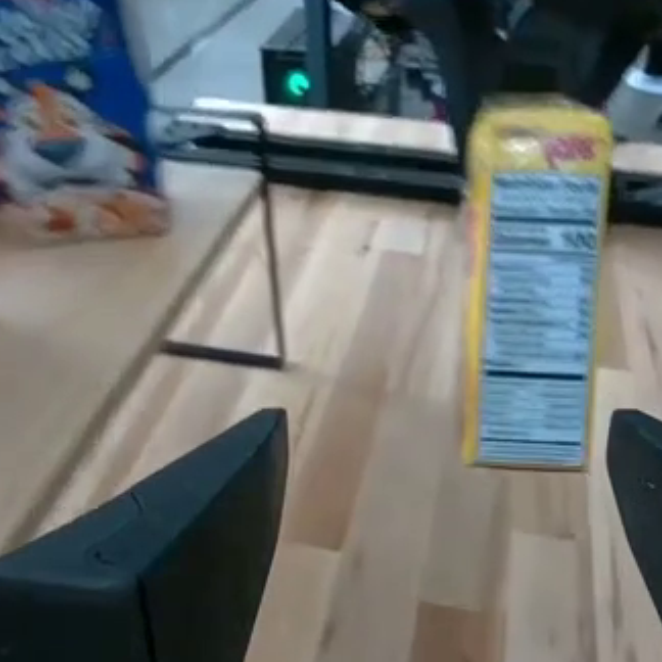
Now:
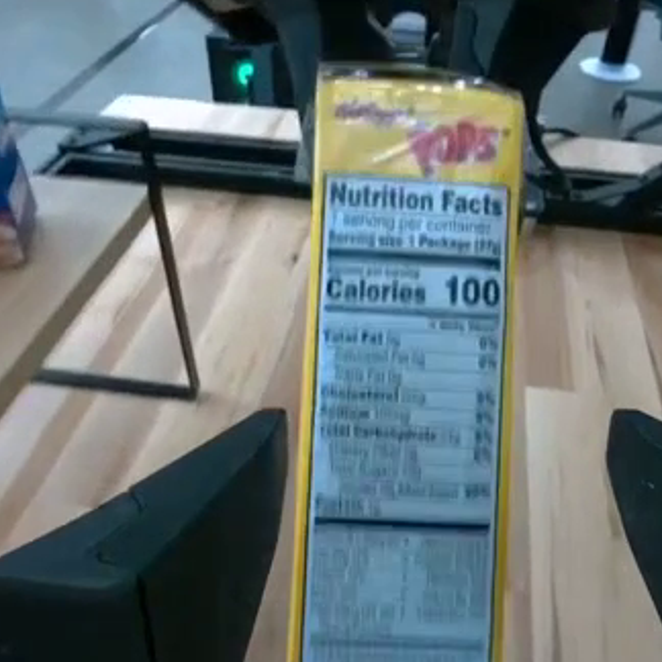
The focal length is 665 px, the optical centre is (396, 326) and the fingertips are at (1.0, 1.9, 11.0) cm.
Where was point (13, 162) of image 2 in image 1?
[155, 144]
